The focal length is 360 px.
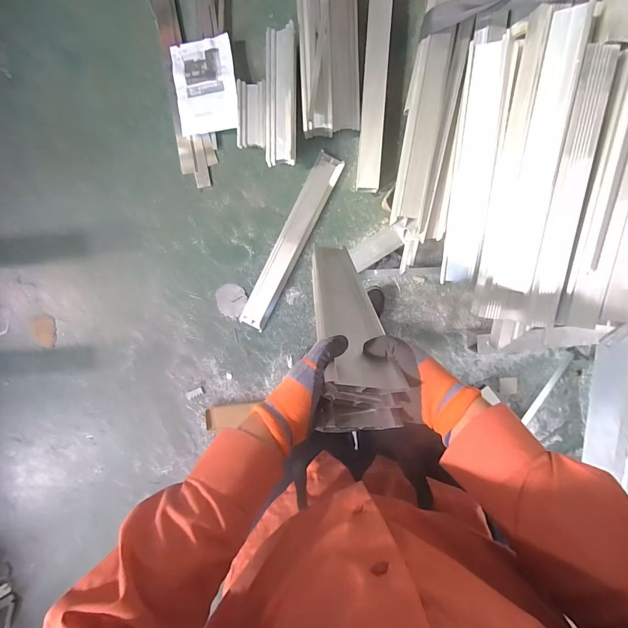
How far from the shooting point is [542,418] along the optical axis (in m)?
1.392

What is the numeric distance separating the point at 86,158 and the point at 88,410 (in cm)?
98.1

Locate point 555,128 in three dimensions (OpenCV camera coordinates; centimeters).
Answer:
(59.3, -45.5, 87.9)

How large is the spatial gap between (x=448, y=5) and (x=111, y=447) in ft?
6.327

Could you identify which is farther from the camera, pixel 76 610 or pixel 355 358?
pixel 355 358

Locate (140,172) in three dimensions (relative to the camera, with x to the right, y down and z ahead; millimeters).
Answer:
(-650, -529, 1338)

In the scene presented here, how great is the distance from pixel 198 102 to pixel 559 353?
63.92 inches

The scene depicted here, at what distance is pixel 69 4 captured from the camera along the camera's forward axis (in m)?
1.308

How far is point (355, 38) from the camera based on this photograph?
1232 mm

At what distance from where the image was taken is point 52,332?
4.673 ft

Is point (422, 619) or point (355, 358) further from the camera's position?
point (355, 358)

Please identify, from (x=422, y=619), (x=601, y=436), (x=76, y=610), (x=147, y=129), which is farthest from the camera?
(x=147, y=129)

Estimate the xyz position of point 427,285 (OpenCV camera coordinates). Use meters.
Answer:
(0.419, -0.107, 1.323)

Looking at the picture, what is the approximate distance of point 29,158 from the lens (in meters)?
1.380

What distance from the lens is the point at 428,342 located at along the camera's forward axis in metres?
1.363

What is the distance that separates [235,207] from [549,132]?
981 mm

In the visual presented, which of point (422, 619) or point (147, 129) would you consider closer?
point (422, 619)

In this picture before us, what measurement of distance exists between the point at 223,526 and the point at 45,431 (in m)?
1.550

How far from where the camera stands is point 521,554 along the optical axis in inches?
12.87

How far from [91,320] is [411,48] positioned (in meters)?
1.549

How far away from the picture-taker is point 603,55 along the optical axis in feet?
2.753

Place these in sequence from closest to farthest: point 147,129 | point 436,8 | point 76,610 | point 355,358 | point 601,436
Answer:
1. point 76,610
2. point 355,358
3. point 436,8
4. point 601,436
5. point 147,129

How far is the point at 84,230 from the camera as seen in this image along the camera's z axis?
1.378 m
